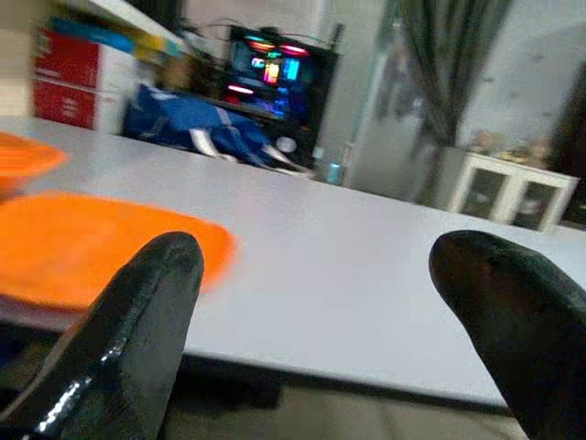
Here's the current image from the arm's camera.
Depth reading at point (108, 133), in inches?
It's 37.7 inches away.

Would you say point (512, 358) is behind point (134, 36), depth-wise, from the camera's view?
no

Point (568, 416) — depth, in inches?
2.5 inches from the camera.

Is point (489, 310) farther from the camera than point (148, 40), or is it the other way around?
Point (148, 40) is the more distant one.

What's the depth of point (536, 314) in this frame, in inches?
Maybe 2.6 inches.

